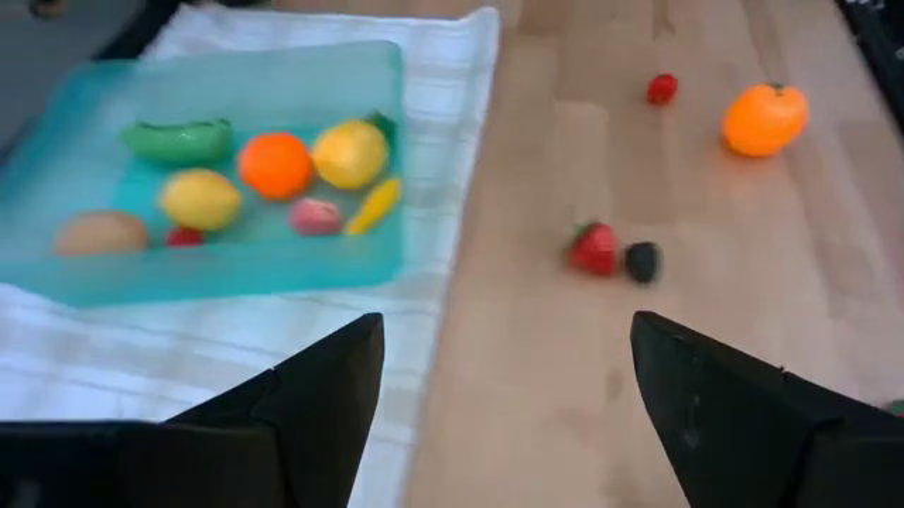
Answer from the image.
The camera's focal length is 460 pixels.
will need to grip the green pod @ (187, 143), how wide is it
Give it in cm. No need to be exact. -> It's about 3 cm across.
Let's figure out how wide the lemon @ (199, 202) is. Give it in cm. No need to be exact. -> 5 cm or so.
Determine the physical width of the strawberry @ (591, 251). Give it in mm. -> My estimate is 30 mm.
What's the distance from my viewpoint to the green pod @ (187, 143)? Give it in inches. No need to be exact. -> Approximately 14 in.
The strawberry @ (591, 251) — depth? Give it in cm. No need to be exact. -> Estimated at 30 cm.
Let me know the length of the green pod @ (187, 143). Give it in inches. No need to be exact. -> Somewhere around 3 in.
